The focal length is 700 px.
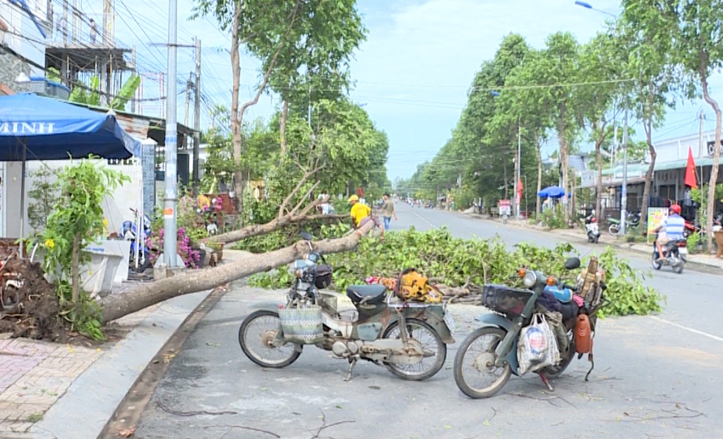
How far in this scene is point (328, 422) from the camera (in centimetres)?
555

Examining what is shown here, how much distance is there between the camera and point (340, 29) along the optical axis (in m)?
25.8

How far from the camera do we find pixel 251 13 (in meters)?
24.4

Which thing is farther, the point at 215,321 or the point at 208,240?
the point at 208,240

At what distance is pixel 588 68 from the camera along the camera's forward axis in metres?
32.4

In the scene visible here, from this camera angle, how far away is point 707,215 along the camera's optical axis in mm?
23812

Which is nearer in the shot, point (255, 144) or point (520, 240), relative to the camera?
point (520, 240)

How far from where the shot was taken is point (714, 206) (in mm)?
30734

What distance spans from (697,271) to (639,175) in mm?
22359

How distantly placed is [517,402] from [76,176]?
4785mm

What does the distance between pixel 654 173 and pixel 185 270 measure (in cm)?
3261

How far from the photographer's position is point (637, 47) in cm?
2608

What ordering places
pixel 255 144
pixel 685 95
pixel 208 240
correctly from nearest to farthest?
pixel 208 240, pixel 685 95, pixel 255 144

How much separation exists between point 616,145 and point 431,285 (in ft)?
182

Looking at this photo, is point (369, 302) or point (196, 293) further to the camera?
point (196, 293)

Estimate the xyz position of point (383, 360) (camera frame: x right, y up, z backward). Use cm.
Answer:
(22, -138, -684)

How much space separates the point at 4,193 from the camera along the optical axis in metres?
14.2

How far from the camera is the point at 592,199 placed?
52594 mm

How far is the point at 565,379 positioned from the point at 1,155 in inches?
354

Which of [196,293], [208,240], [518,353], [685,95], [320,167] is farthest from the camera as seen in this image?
[685,95]

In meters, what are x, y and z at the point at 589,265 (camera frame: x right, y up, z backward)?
(2.25, -0.45, -6.91)

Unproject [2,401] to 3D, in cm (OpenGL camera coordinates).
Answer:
(-271, -137, -527)

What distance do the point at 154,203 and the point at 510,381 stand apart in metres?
13.2
